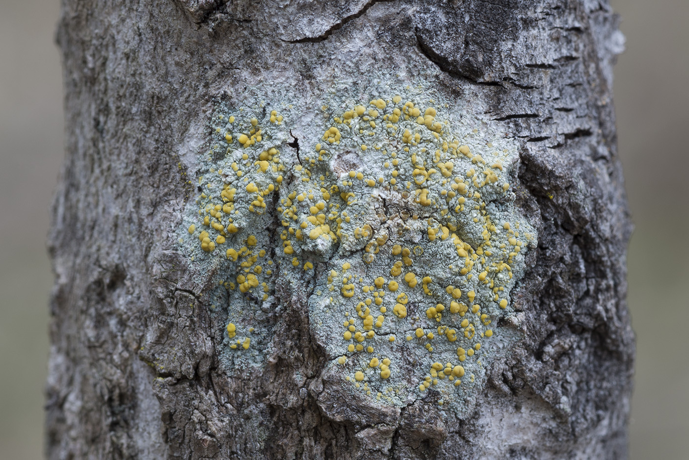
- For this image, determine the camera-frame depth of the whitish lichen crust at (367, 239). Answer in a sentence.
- The camera is 2.7 inches from the whitish lichen crust at (367, 239).
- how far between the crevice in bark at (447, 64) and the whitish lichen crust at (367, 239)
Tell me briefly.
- approx 0.9 inches
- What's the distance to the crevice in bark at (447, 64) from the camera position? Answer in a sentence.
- It's 2.7 inches away.
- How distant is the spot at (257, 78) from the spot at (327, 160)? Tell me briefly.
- approx 0.5 inches
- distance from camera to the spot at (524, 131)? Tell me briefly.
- 2.8 inches or so.
